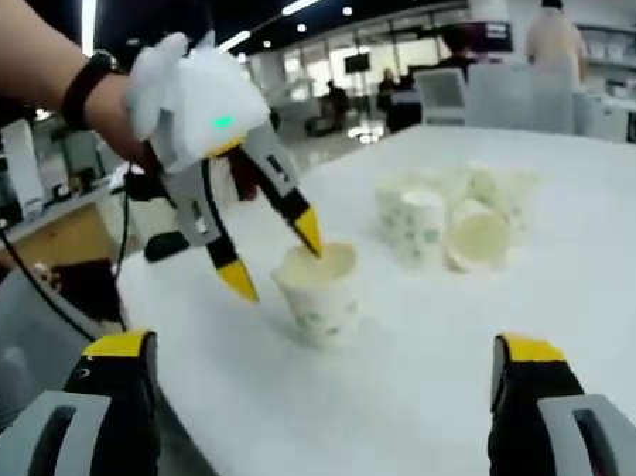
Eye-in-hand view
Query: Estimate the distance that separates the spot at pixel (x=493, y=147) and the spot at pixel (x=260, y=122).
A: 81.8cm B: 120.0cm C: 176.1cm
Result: A
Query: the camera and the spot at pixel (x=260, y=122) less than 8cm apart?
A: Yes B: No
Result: B
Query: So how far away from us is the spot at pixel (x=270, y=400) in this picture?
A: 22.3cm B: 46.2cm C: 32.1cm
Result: A
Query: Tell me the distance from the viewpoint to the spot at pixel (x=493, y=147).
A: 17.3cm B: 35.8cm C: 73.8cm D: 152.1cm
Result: C
